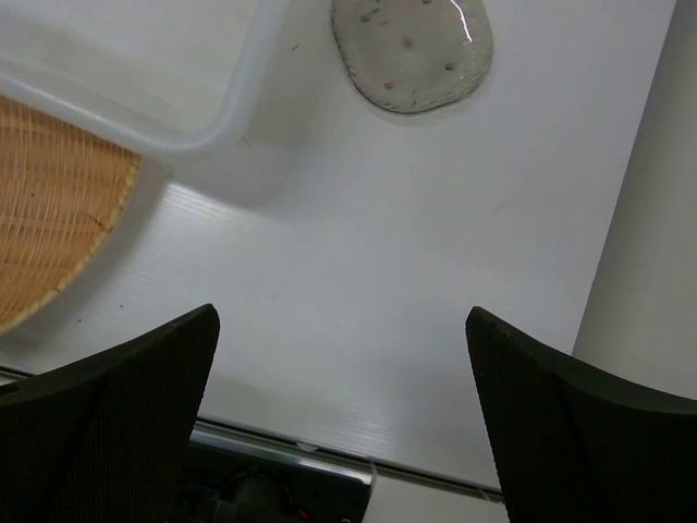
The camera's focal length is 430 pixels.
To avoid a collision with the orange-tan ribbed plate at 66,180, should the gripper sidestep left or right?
Right

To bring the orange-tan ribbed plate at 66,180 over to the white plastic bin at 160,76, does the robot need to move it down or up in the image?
Up

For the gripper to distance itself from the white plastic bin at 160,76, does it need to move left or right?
Right

